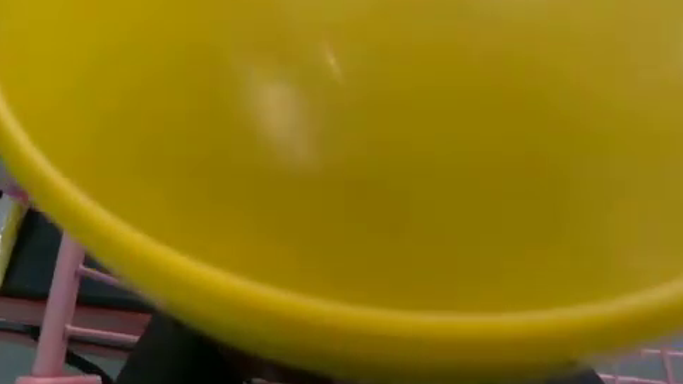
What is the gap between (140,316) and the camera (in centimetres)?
36.3

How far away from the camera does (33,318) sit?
381 mm

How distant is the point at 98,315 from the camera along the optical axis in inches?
14.45

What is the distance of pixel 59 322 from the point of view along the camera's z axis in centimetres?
13.7

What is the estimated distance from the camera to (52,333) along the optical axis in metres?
0.135

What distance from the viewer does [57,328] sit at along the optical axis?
137 millimetres

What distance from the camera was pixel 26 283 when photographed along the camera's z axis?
1.233 feet
